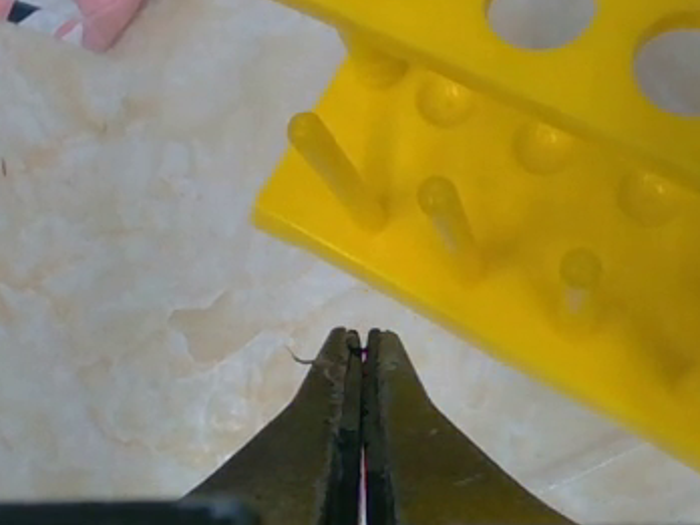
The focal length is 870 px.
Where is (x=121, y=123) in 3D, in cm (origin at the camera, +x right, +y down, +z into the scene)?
(-10.6, -6.5, 40.6)

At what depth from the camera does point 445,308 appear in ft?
0.783

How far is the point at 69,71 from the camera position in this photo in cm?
41.6

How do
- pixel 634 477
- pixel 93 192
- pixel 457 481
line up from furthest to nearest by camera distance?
pixel 93 192 → pixel 634 477 → pixel 457 481

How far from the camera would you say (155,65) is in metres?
0.404

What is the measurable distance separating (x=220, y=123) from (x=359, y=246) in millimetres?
169

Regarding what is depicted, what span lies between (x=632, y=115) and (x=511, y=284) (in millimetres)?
82

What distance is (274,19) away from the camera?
15.40 inches

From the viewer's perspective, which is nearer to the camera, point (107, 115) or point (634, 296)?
point (634, 296)

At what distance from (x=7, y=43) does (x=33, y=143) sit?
0.055 meters

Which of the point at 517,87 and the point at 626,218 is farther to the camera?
the point at 626,218

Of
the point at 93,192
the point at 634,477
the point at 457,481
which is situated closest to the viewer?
the point at 457,481

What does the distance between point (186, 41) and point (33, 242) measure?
4.67 inches

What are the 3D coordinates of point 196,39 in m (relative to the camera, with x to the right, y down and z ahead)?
(-0.071, -0.103, 0.400)

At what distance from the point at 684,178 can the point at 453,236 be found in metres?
0.069

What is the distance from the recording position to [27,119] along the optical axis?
419 millimetres

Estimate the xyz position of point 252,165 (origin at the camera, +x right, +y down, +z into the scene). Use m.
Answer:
(-0.043, -0.043, 0.386)

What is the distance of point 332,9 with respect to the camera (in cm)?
17.9

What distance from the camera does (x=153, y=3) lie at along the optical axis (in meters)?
0.408

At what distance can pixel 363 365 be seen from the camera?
0.126 meters

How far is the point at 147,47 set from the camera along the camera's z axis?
1.333ft

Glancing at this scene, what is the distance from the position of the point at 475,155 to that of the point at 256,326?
0.165m

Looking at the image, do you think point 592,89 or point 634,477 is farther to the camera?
point 634,477
